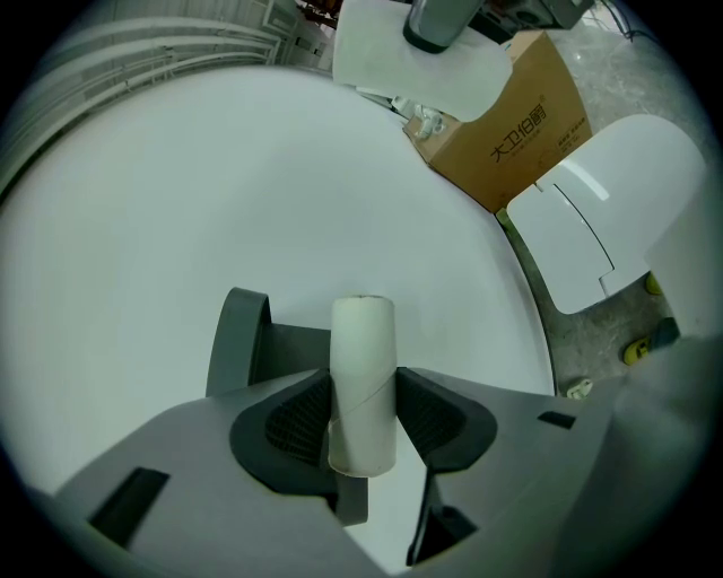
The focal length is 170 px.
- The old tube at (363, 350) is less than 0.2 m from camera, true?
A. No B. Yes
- B
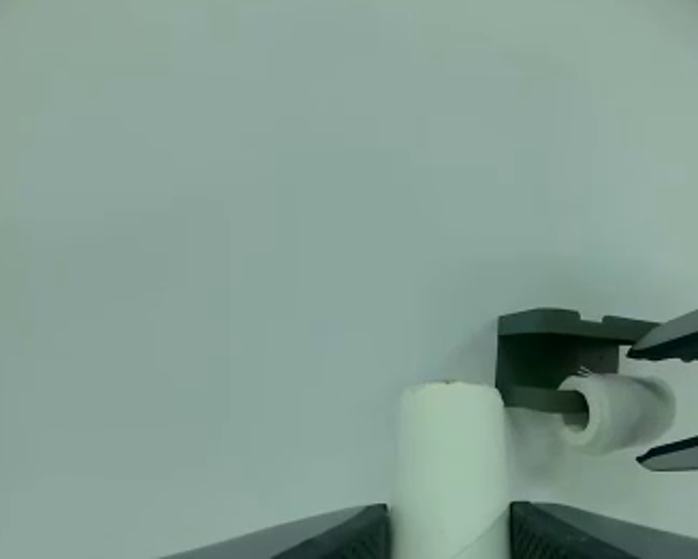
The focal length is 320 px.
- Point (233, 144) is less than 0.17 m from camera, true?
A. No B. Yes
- A
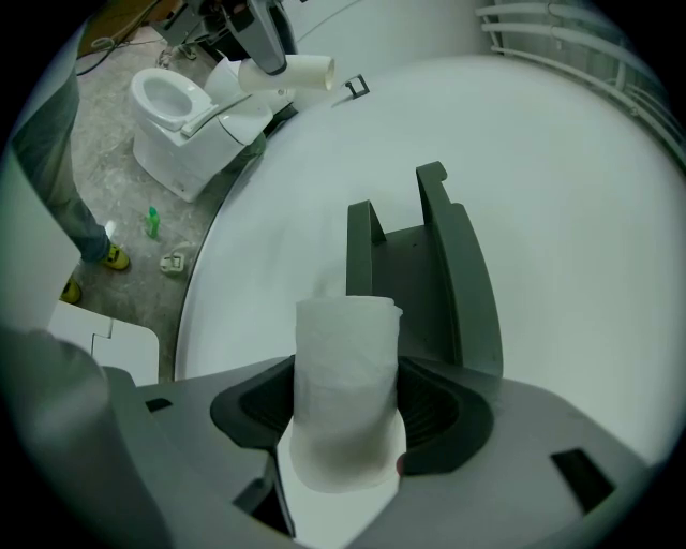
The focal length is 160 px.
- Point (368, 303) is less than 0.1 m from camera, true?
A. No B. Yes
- B
